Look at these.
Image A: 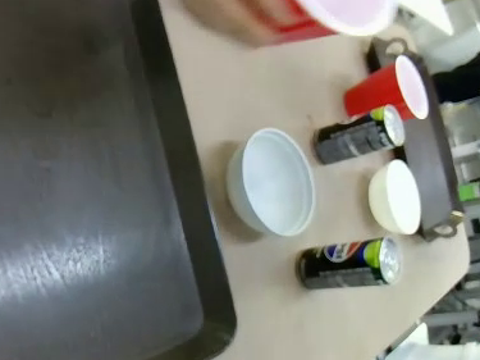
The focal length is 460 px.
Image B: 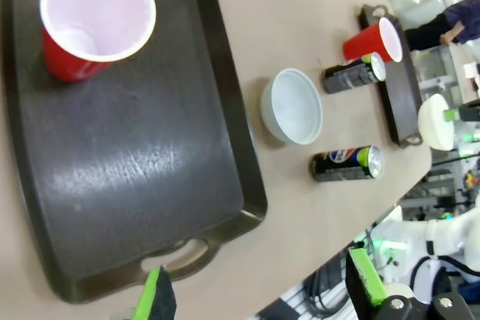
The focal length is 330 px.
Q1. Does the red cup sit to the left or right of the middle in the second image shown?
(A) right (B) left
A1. A

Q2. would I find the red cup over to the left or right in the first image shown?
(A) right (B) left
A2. A

